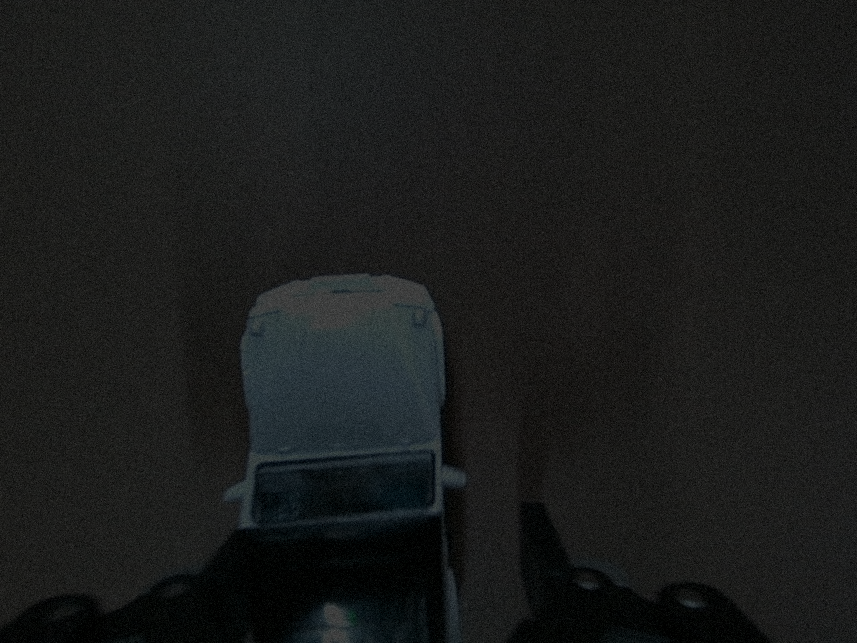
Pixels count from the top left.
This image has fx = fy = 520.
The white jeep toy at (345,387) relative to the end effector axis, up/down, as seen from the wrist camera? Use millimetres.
50 mm up
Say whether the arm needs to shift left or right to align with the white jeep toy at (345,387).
left
